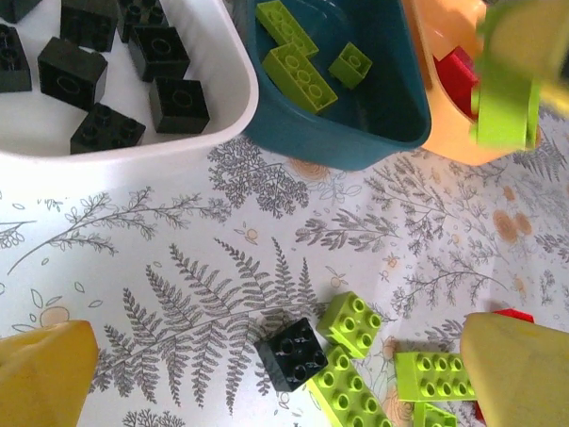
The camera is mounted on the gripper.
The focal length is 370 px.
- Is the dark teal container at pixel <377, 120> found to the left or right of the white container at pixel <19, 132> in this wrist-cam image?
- right
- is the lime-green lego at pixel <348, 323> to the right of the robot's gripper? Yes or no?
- yes
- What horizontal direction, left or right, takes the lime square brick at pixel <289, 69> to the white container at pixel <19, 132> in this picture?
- left
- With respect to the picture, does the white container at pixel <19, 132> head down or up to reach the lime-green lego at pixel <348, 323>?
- down
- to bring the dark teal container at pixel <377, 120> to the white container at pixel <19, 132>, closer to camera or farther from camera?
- closer
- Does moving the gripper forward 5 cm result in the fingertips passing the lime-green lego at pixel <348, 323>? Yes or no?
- no
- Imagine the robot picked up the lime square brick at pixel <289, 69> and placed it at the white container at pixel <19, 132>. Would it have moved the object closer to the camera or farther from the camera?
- closer
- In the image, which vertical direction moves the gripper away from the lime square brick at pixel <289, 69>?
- down
